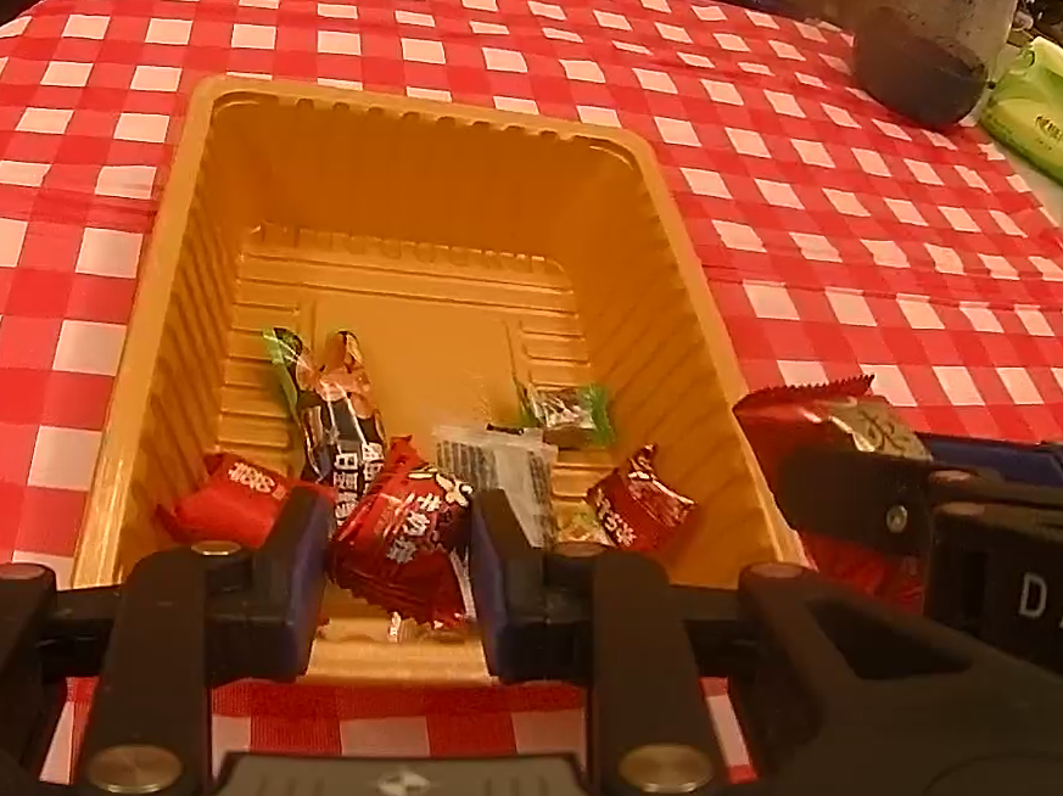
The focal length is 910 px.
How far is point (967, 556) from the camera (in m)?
0.11
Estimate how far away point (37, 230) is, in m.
0.40
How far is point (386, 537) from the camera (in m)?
0.14
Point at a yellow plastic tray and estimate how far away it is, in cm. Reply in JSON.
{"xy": [488, 251], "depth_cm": 44.6}
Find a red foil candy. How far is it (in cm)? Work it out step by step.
Pixel: (401, 531)
Edge pixels: (384, 607), (450, 476)
Size in pixels = √((450 − 384)² + (607 − 476)²) = 147 px
Actual size ≈ 2.5 cm
Depth = focal length × actual size / size in pixels = 910 × 2.5 / 147 = 15.5 cm
